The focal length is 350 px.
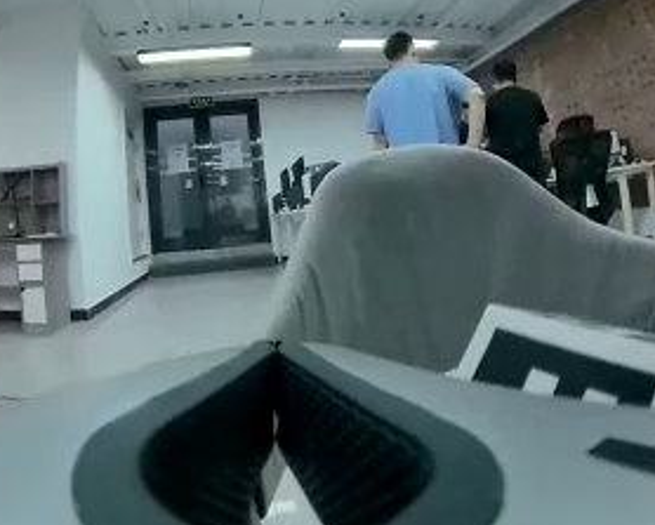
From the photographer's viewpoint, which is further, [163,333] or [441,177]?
[163,333]

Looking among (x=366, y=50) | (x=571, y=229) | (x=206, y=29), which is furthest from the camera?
(x=366, y=50)

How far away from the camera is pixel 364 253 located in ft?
1.28

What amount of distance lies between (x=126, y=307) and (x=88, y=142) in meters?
1.54

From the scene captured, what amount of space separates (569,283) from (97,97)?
3738 mm

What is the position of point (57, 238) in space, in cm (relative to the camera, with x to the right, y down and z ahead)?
(-195.9, -7.8, 217.0)

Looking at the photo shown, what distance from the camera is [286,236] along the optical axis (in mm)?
4402

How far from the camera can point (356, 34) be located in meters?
3.67

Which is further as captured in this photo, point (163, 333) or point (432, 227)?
point (163, 333)

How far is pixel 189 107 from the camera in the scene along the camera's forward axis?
396.1 cm

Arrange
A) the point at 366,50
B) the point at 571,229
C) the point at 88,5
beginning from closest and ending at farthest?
1. the point at 571,229
2. the point at 88,5
3. the point at 366,50

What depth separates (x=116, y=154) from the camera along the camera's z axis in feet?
10.86

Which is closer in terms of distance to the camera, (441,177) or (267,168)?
(441,177)

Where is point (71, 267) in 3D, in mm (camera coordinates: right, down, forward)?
(-2017, 135, 2437)

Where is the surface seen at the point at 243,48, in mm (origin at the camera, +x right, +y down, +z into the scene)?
(-797, -2116, 3008)

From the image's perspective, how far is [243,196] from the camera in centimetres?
427.6

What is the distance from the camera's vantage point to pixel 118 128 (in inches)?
133.37

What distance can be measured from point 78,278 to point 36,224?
1.828 feet

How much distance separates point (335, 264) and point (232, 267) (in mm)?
4122

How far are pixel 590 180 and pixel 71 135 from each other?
159.22 inches

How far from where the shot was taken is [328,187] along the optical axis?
0.39m

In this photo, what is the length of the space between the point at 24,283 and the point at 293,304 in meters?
2.67

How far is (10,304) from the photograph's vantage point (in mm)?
2317
